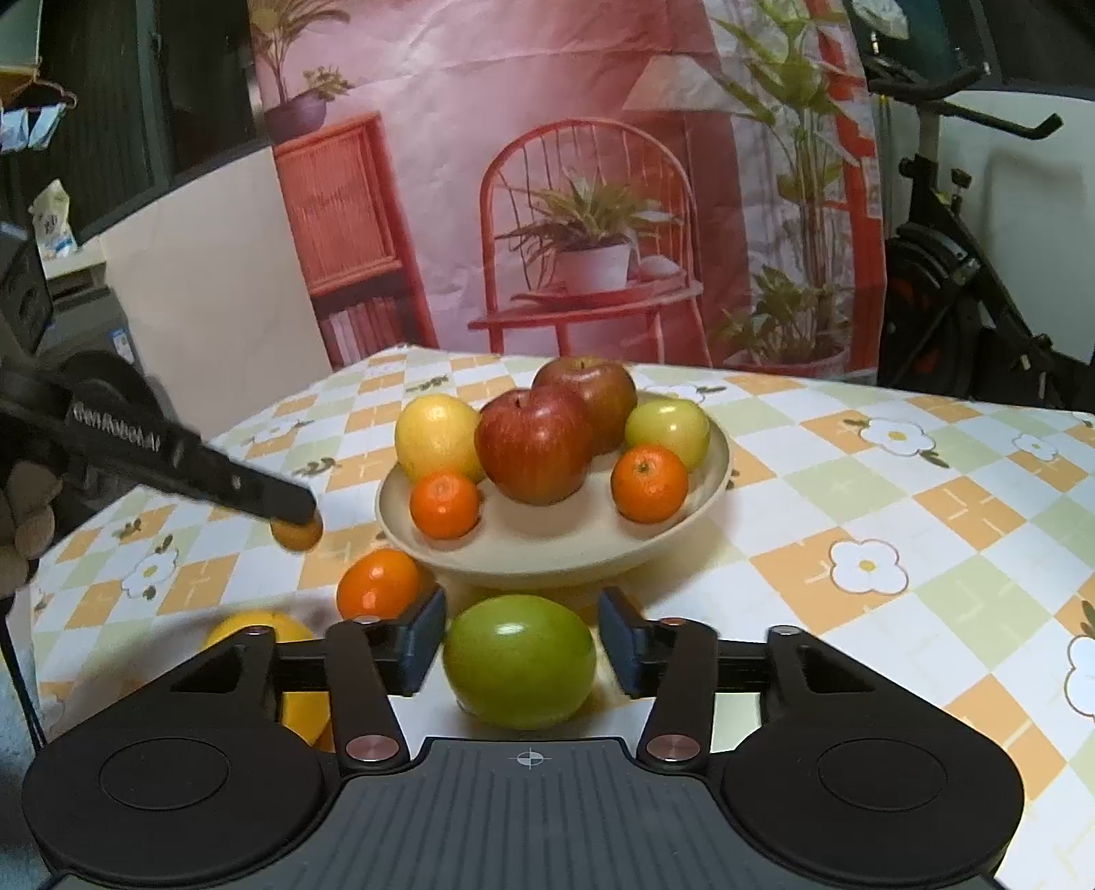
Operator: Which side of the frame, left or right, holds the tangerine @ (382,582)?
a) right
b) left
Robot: b
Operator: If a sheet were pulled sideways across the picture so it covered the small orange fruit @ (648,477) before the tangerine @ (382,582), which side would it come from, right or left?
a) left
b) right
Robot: b
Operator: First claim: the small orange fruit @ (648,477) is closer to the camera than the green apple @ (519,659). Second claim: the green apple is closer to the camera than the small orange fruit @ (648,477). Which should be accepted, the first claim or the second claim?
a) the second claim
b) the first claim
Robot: a
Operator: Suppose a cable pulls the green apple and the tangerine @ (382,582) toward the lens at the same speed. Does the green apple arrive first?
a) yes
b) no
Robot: a
